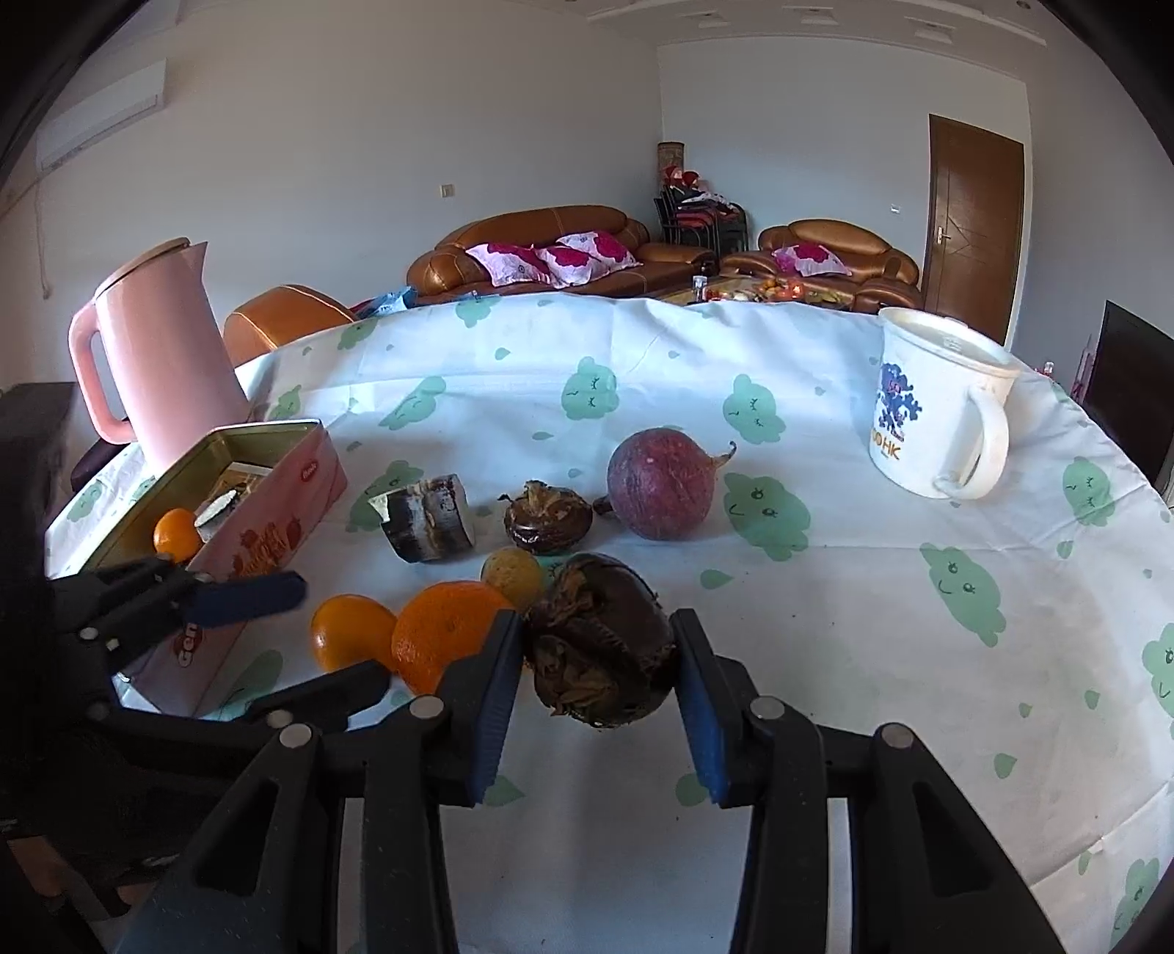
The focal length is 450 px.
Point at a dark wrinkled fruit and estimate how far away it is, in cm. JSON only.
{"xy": [601, 650], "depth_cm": 9.9}
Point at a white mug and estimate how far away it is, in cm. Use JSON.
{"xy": [939, 422], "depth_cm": 19.1}
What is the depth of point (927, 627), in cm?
15.3
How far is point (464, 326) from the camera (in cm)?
36.5
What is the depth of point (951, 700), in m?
0.124
